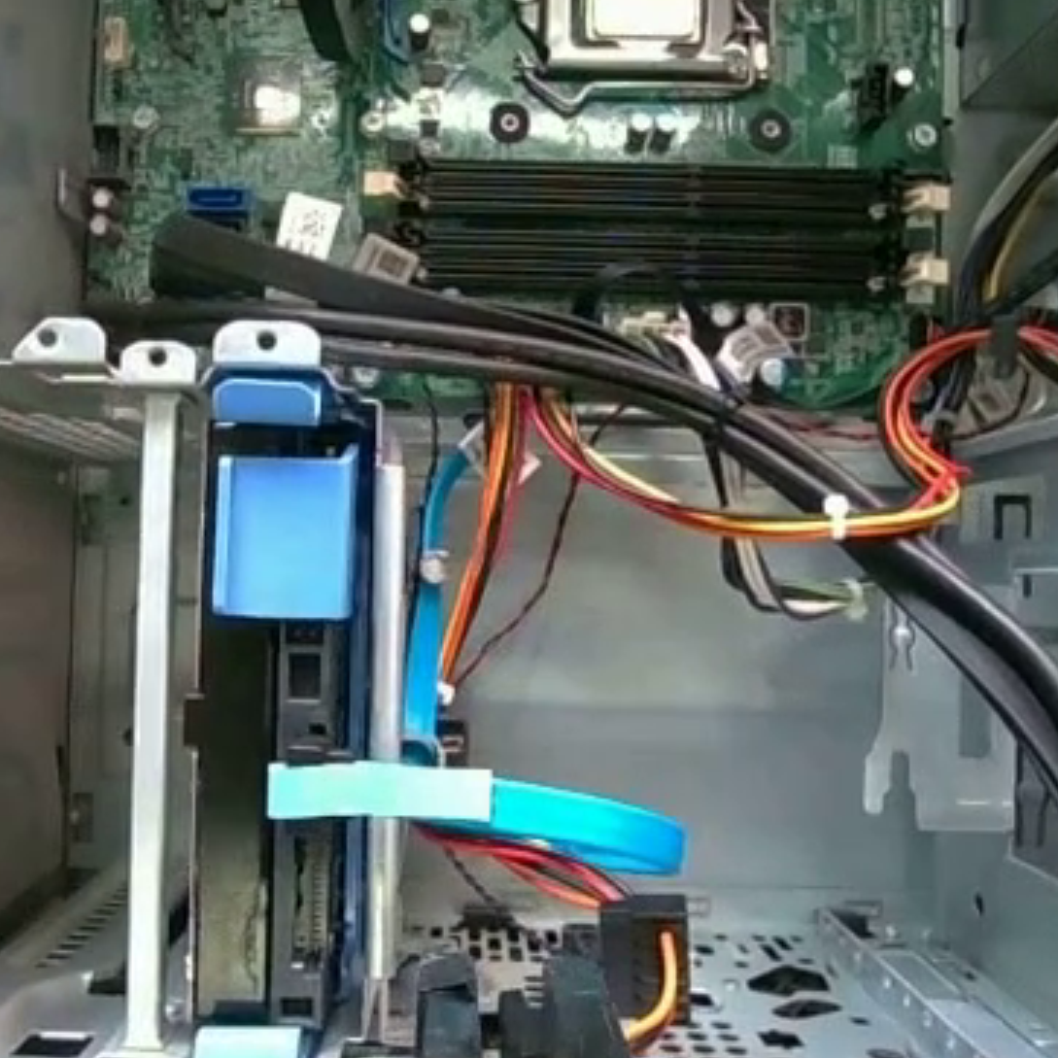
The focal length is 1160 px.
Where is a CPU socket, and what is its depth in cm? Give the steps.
Location: (633, 4)
Endpoints: (517, 13), (767, 13)
Apparent span = 767 − 517 = 250 px
Physical span ≈ 7.2 cm
Depth = focal length × physical span ÷ apparent span = 1160 × 7.2 ÷ 250 = 33.4 cm
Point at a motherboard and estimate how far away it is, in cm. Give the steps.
Location: (622, 77)
Endpoints: (94, 122), (942, 122)
Apparent span = 942 − 94 = 848 px
Physical span ≈ 24.4 cm
Depth = focal length × physical span ÷ apparent span = 1160 × 24.4 ÷ 848 = 33.4 cm
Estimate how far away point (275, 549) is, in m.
0.186
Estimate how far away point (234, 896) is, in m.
0.189
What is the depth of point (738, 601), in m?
0.342
